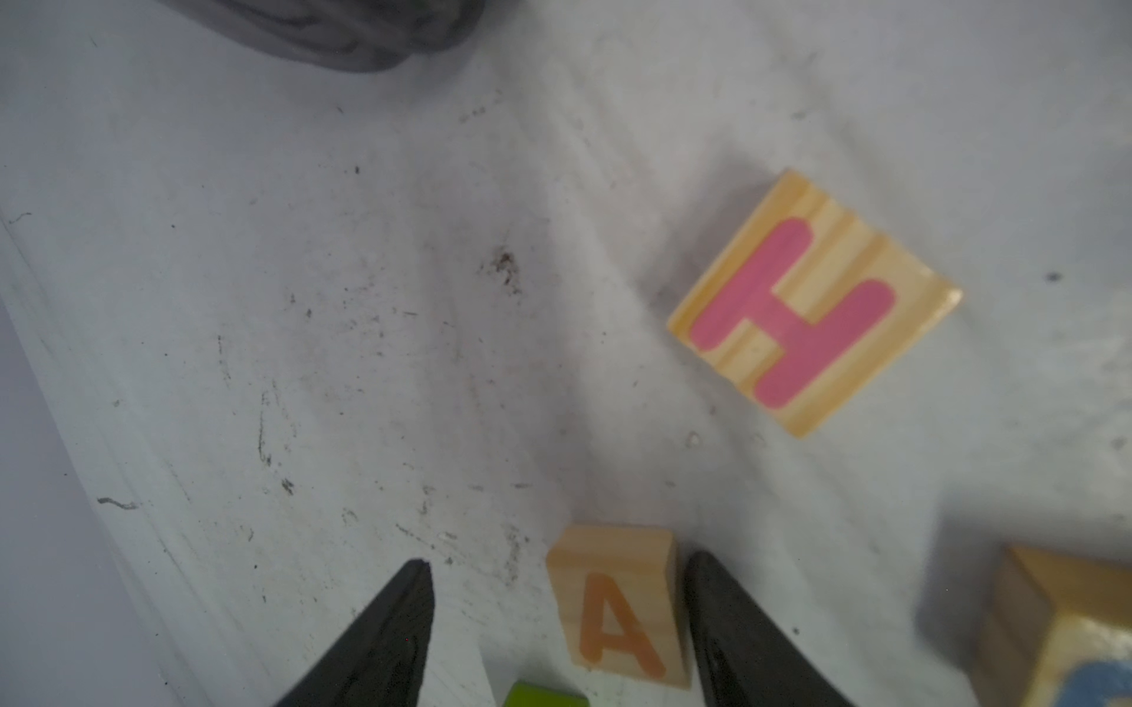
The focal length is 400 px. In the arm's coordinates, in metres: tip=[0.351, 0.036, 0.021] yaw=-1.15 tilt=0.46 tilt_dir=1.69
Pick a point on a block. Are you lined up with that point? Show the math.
Block: pixel (615, 603)
Going straight down, the gripper lands at: (561, 573)
Offset right in the picture ~ 0.013 m
Offset up in the picture ~ -0.002 m
Picture right, in the arm's axes = (cos(yaw), sin(yaw)) = (cos(-1.15), sin(-1.15)) = (0.408, -0.913)
Picture up, in the arm's axes = (-sin(yaw), cos(yaw)) = (0.913, 0.408)
Move = offset right * picture right + offset up * picture up = 0.013 * (0.408, -0.913) + (-0.002) * (0.913, 0.408) = (0.003, -0.013) m
Target = tip + move = (0.351, 0.036) + (0.003, -0.013) = (0.354, 0.023) m
Length of the move = sqrt(0.003**2 + (-0.013)**2) = 0.013 m
Lined up (within 0.02 m)? 0.013 < 0.02, so yes
